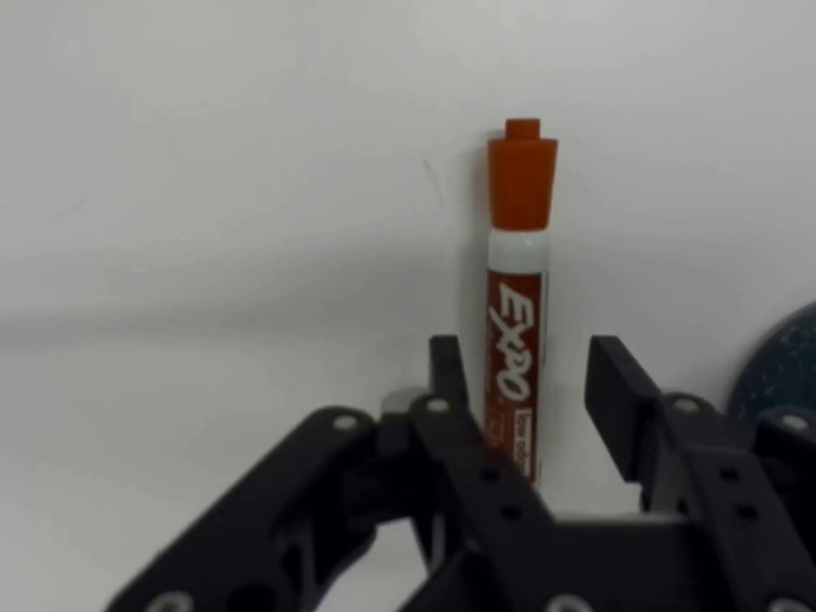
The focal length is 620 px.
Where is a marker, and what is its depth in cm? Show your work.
Location: (524, 151)
Endpoints: (487, 297), (546, 301)
Apparent span = √((546 - 487)² + (301 - 297)²) = 59 px
Real span ≈ 1.6 cm
Depth = focal length · real span / apparent span = 620 · 1.6 / 59 = 16.8 cm
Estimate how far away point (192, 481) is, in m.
0.196
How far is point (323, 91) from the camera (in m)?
0.170
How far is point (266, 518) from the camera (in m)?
0.093
